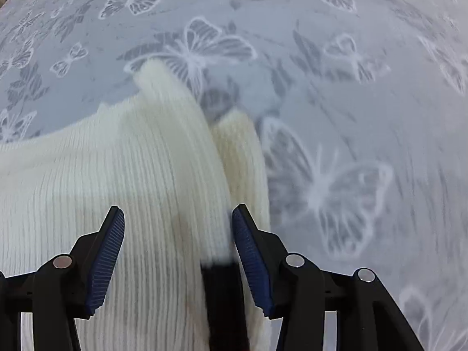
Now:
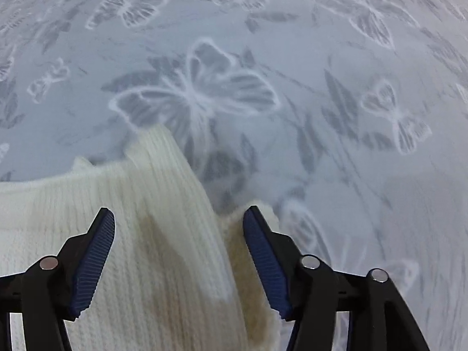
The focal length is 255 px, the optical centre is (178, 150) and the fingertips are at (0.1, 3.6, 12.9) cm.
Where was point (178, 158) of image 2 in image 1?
[180, 92]
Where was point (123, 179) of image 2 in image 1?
[139, 111]
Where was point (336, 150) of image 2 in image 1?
[303, 82]
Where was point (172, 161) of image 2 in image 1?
[175, 94]
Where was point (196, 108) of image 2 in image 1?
[193, 63]
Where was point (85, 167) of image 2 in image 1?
[108, 110]
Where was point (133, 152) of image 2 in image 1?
[146, 87]
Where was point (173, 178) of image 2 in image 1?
[177, 104]
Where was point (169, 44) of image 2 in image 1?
[169, 23]
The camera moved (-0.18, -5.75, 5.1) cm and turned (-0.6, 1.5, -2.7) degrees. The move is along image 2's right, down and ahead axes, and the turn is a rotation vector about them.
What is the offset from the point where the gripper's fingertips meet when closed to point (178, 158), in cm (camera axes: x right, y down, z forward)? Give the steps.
Same point in image 1: (180, 92)
Lens distortion: small
With the camera's turn undone = (180, 92) rotated by (0.6, -1.5, 2.7) degrees = (176, 89)
Parallax in y = 89 - 158 = -69 px
Pixels from centre = 89 - 150 = -61 px
Depth = (focal length * move down - pixels from centre * move ahead) / parallax = (255 * (-5.75) - (-61) * 5.1) / (-69) = (-1466.25 - (-311.1)) / (-69) = -1155.15 / (-69) = 16.7 cm
Right of the camera = (x - centre x) * depth / focal length = (178 - 178) * 16.7 / 255 = 0.0 cm
Down from the camera = (y - centre y) * depth / focal length = (158 - 150) * 16.7 / 255 = 0.5 cm
From the fingertips = (right, down, depth) - fingertips = (0.0, 0.5, 16.7) - (0.1, 3.6, 12.9) = (-0.1, -3.1, 3.8) cm
Would the fingertips close on that exact spot? no
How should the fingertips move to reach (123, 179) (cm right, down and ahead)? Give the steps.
Same point in image 1: (139, 111)
Lens distortion: small
With the camera's turn undone = (139, 111) rotated by (0.6, -1.5, 2.7) degrees = (134, 106)
Parallax in y = 106 - 179 = -73 px
Pixels from centre = 106 - 150 = -44 px
Depth = (focal length * move down - pixels from centre * move ahead) / parallax = (255 * (-5.75) - (-44) * 5.1) / (-73) = (-1466.25 - (-224.4)) / (-73) = -1241.85 / (-73) = 17.0 cm
Right of the camera = (x - centre x) * depth / focal length = (123 - 178) * 17.0 / 255 = -3.7 cm
Down from the camera = (y - centre y) * depth / focal length = (179 - 150) * 17.0 / 255 = 1.9 cm
From the fingertips = (right, down, depth) - fingertips = (-3.7, 1.9, 17.0) - (0.1, 3.6, 12.9) = (-3.8, -1.7, 4.1) cm
Would the fingertips close on that exact spot? no
